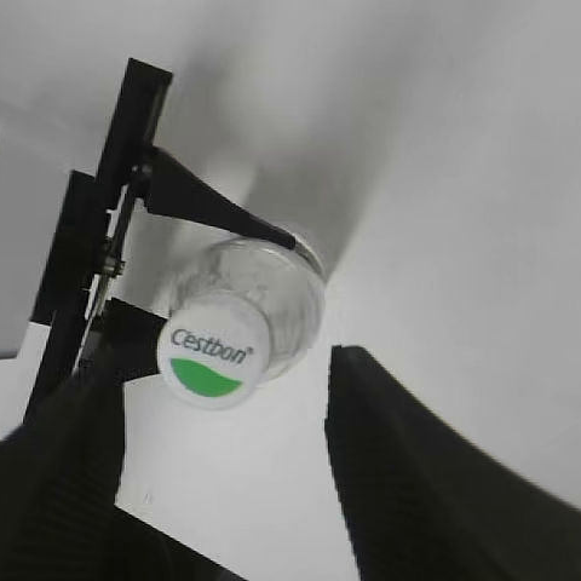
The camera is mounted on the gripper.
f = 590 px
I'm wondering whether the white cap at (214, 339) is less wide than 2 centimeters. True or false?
False.
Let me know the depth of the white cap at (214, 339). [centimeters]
17.6
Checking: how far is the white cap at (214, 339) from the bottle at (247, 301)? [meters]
0.016
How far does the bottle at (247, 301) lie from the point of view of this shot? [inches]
7.2
